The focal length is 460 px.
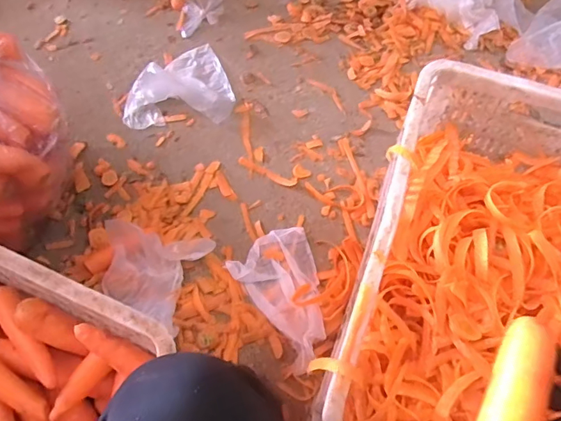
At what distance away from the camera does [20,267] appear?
482 mm

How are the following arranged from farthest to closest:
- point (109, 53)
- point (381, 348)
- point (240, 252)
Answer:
point (109, 53)
point (240, 252)
point (381, 348)

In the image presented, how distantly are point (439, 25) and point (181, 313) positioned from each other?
2.717ft

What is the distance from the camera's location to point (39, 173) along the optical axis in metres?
0.646

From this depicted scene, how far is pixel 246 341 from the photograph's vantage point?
72.2 cm

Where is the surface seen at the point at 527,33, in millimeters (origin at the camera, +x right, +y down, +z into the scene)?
(543, -389, 1000)

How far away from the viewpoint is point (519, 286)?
54.2 centimetres

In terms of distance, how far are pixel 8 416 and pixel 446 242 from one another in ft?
1.898

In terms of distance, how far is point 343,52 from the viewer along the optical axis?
3.285 feet

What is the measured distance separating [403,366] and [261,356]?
25.7cm

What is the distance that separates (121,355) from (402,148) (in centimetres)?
42.8

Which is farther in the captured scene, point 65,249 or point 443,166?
point 65,249

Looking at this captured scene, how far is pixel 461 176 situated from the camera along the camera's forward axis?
1.967 feet

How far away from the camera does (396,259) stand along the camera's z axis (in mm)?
573

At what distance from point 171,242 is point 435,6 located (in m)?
0.771

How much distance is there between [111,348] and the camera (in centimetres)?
55.6

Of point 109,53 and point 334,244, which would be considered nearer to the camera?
point 334,244

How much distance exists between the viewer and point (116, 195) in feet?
2.728

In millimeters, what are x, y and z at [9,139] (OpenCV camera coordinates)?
(-356, -94, 600)

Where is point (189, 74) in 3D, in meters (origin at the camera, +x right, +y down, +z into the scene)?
(-0.188, -0.279, 0.935)

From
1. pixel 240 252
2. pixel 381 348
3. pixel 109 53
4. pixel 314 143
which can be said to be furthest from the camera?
pixel 109 53

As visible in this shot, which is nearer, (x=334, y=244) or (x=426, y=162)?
(x=426, y=162)

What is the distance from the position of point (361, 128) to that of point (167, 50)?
45.7 cm
